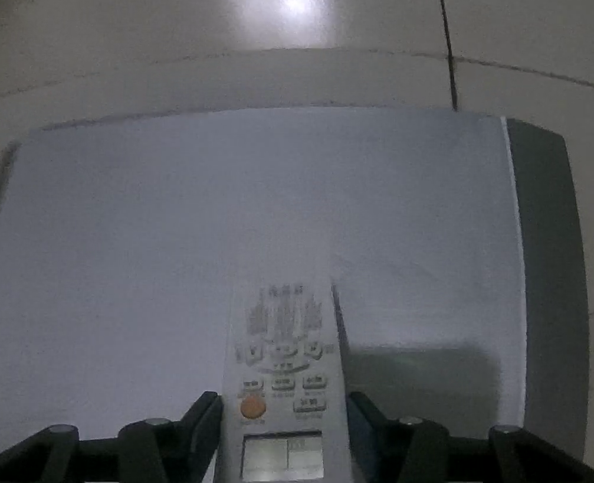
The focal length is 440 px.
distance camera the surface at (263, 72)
0.327 metres from the camera.
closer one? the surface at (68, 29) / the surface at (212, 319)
Should be the surface at (212, 319).
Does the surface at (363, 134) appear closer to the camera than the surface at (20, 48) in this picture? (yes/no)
Yes.
